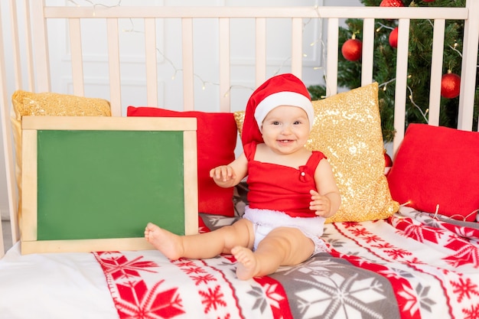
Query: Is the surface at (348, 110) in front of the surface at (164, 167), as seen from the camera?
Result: No.
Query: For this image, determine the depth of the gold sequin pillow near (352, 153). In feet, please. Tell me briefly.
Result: Close to 6.7 feet.
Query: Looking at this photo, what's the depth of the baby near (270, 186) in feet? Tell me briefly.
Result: About 6.1 feet from the camera.
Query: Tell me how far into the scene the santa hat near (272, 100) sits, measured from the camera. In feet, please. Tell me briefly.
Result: Approximately 6.0 feet.
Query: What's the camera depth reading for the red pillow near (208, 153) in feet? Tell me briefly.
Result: 6.7 feet.
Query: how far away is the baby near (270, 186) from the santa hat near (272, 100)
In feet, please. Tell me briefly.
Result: Close to 0.7 feet.
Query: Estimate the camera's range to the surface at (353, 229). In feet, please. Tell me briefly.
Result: About 6.5 feet from the camera.
